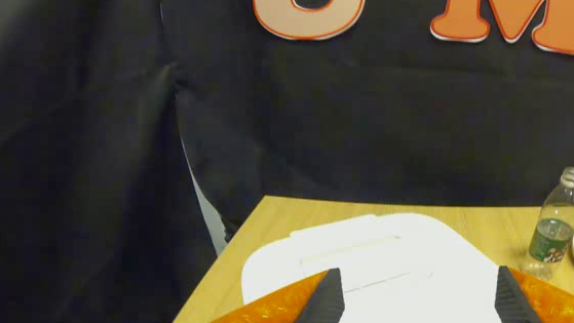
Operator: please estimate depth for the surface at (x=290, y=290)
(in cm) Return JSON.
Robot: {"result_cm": 13.7}
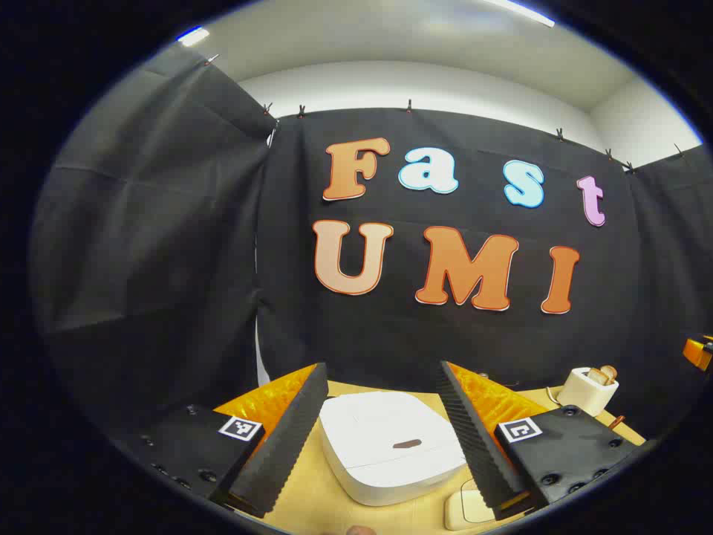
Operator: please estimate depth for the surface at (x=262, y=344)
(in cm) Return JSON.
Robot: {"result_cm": 100.5}
